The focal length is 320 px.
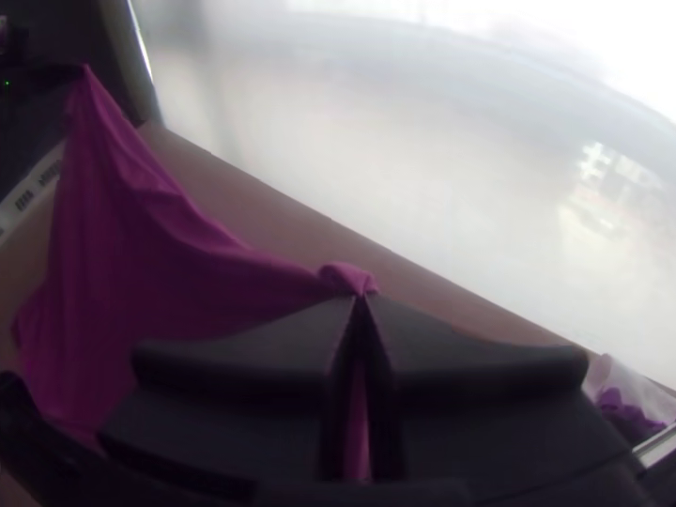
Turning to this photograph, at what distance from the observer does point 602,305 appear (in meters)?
0.36

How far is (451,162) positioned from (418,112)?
0.08 meters

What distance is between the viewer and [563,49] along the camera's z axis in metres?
0.20

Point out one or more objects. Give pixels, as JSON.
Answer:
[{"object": "shirt", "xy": [146, 263]}]

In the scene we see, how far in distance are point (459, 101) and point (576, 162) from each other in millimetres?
156

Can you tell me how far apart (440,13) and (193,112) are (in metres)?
0.77

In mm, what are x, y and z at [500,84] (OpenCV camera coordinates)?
(174, -177, 279)

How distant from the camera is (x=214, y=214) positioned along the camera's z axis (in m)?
0.45

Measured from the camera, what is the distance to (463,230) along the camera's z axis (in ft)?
1.50

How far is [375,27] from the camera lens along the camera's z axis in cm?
32.2

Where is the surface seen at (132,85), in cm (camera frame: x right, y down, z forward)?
(-92.4, -69.3, 106.3)

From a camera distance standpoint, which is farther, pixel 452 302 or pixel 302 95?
pixel 302 95

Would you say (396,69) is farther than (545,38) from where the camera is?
Yes

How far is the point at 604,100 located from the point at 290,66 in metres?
0.45

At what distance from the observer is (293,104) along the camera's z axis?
1.690 ft

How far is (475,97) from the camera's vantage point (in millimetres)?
309

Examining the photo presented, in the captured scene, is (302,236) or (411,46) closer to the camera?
(411,46)

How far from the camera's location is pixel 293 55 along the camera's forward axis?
0.44 m
